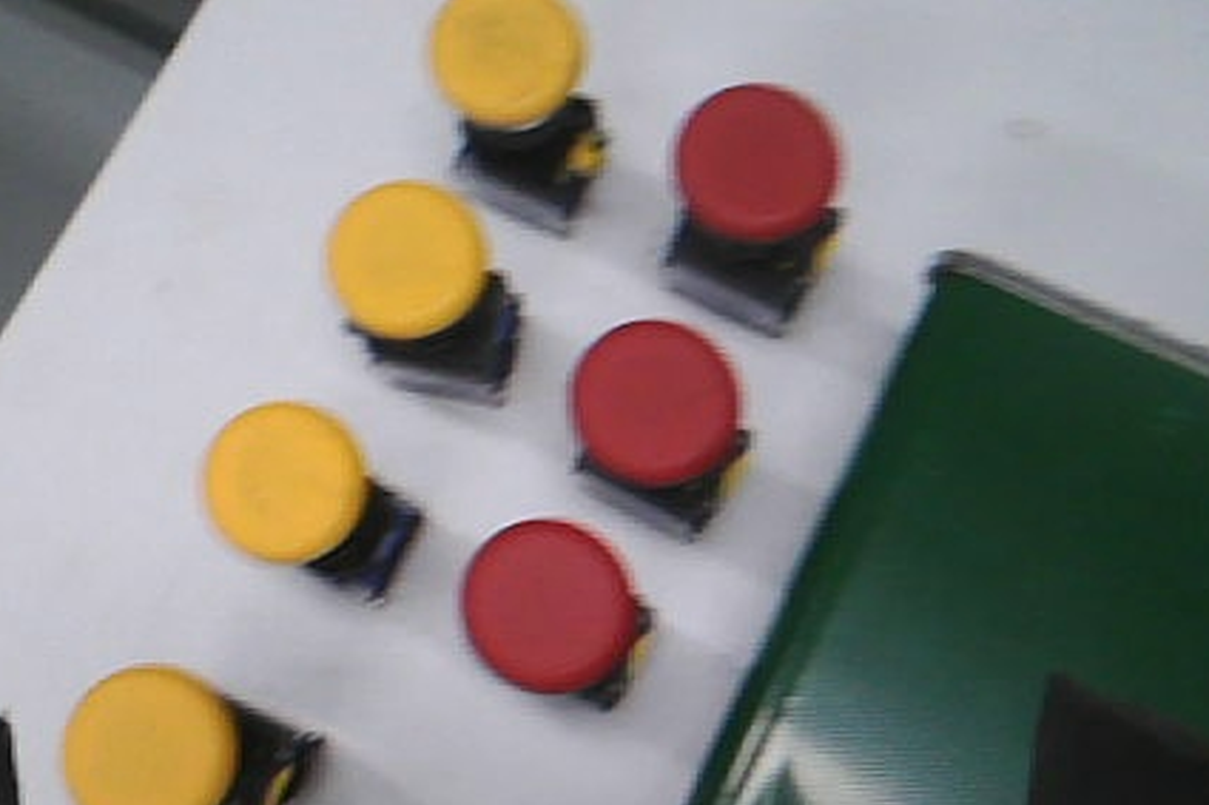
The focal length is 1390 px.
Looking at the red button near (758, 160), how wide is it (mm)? 36
